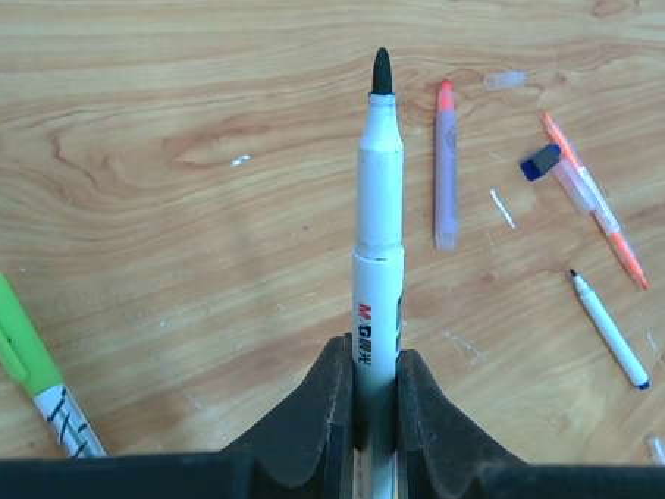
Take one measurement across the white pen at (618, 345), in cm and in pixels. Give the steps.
Actual size ≈ 8.7 cm
Edges: (569, 269), (646, 388)
Size in the image = √((646 - 569)² + (388 - 269)²) = 142 px
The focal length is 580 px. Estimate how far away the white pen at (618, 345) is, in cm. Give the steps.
Distance from the camera = focal length × actual size / size in the image = 580 × 8.7 / 142 = 35.5 cm
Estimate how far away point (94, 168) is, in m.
0.216
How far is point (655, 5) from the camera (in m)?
0.519
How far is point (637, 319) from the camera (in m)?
0.376
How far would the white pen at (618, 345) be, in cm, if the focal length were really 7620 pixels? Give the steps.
Distance from the camera = focal length × actual size / size in the image = 7620 × 8.7 / 142 = 466.9 cm
